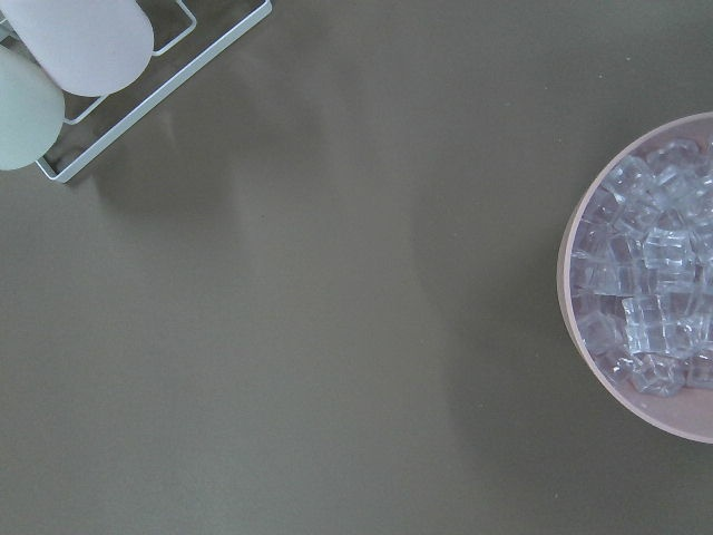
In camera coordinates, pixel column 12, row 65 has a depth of twenty-nine centimetres.
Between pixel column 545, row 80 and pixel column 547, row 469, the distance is thirty-one centimetres.
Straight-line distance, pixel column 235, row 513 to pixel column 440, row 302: twenty-four centimetres.
